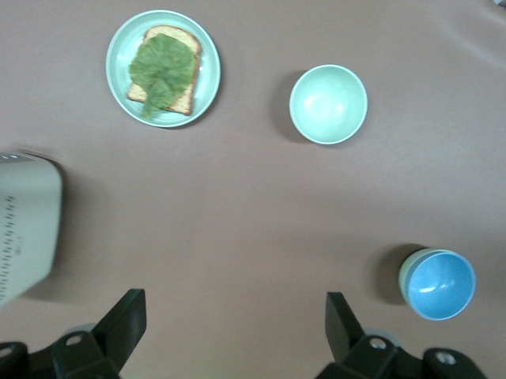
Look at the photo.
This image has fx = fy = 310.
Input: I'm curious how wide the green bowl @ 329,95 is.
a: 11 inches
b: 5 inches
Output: b
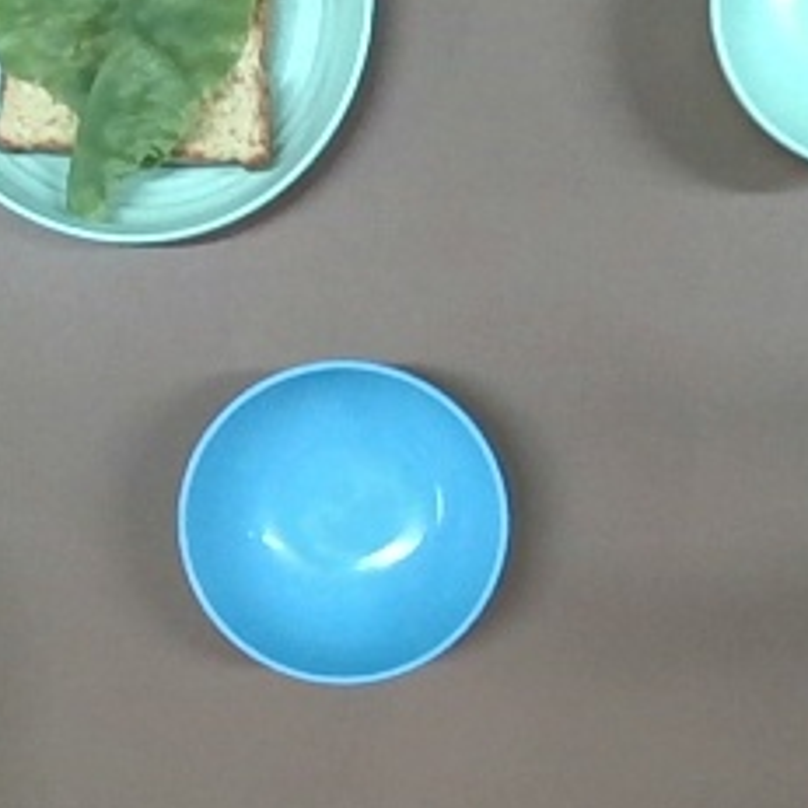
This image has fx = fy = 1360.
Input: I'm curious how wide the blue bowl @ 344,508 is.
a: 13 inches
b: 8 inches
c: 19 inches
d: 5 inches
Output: d
